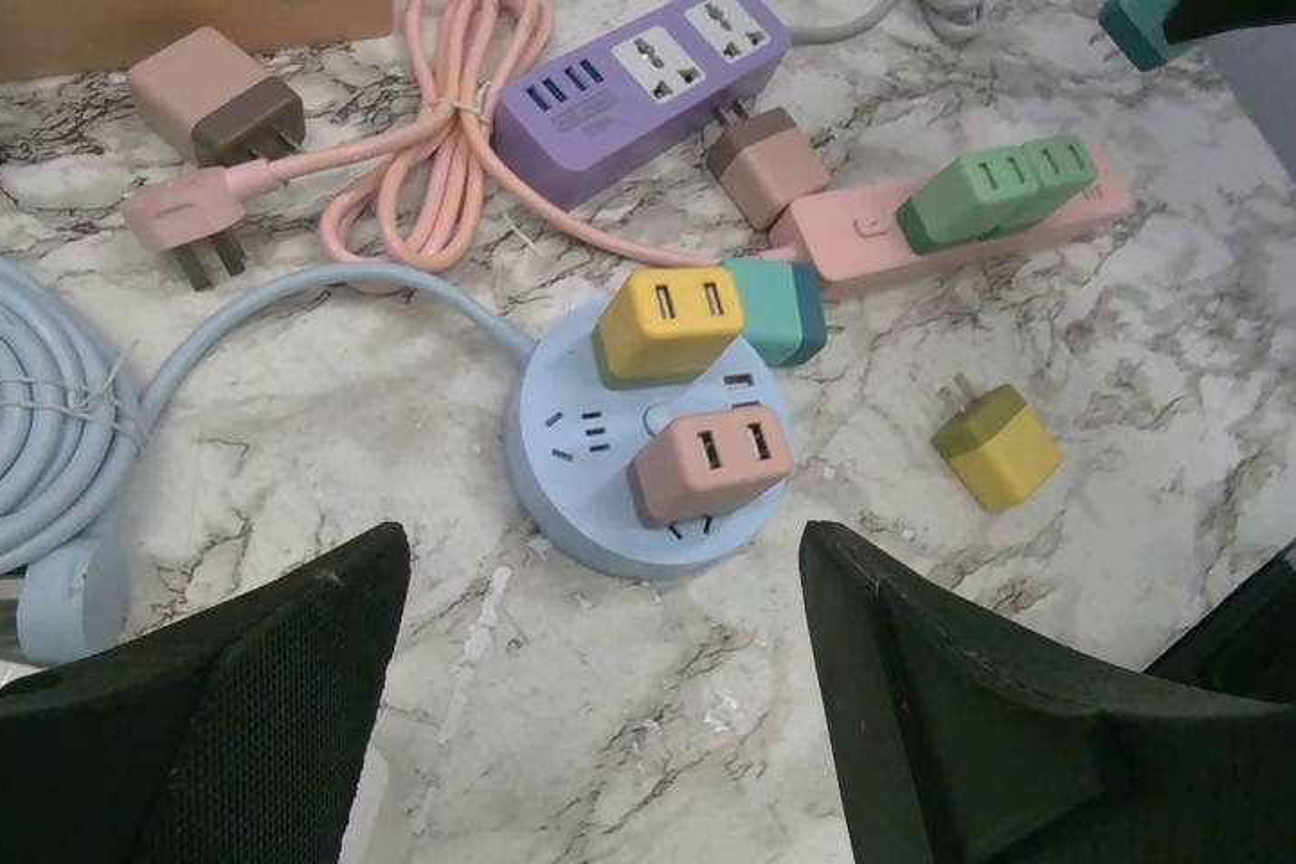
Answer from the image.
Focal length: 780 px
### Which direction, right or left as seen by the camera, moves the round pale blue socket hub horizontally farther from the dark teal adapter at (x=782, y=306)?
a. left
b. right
a

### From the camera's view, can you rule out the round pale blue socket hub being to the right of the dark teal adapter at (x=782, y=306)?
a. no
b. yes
b

